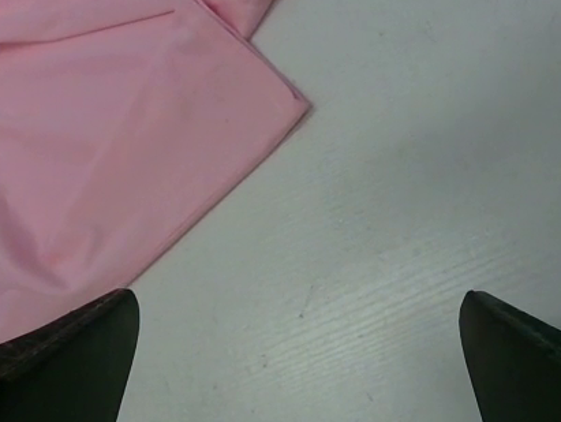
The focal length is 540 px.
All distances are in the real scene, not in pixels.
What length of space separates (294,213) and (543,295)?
0.465ft

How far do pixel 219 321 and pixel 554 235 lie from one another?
0.636 ft

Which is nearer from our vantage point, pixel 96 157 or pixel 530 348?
pixel 530 348

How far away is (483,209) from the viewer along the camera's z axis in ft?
0.898

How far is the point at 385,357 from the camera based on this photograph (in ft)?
0.922

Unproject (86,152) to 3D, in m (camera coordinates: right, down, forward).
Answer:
(-0.142, -0.043, 0.400)

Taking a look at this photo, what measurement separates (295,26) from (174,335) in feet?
0.690

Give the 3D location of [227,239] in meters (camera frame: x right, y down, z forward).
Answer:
(-0.033, 0.018, 0.336)

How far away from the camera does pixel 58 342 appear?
104 mm

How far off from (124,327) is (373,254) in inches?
7.06

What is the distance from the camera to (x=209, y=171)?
0.349 metres

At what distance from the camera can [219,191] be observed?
34.2cm

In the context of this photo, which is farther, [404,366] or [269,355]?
[269,355]

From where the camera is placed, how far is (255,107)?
0.342 m

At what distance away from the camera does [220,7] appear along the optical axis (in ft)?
1.191

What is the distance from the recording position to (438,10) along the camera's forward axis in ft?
0.999

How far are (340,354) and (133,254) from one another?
15.6 centimetres

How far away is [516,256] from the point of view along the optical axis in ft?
0.861

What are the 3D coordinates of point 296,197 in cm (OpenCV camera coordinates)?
(1.0, -0.8, 32.1)

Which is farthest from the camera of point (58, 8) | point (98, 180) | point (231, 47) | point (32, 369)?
point (58, 8)

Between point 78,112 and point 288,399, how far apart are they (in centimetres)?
26.3

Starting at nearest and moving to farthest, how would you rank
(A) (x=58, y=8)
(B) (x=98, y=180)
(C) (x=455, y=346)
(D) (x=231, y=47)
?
1. (C) (x=455, y=346)
2. (D) (x=231, y=47)
3. (B) (x=98, y=180)
4. (A) (x=58, y=8)

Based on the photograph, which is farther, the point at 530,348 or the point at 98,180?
the point at 98,180
